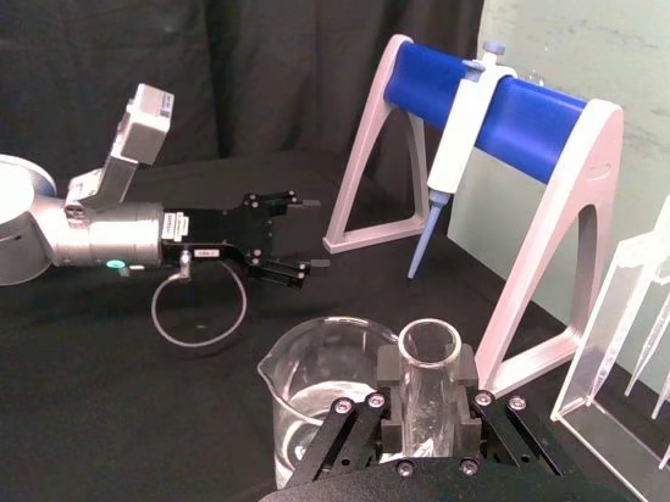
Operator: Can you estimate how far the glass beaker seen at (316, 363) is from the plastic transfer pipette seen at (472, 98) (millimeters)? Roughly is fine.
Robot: 255
